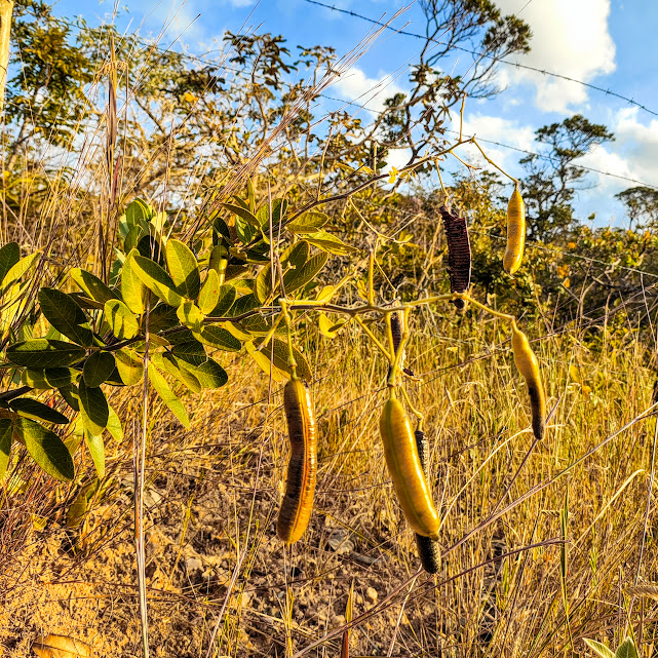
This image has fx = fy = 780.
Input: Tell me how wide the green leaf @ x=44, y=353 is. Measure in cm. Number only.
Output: 2.2
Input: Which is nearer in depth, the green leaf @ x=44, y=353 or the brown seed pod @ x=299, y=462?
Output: brown seed pod
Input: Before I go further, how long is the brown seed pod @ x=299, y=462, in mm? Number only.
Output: 83
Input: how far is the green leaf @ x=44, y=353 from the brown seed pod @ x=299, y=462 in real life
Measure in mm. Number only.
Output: 282
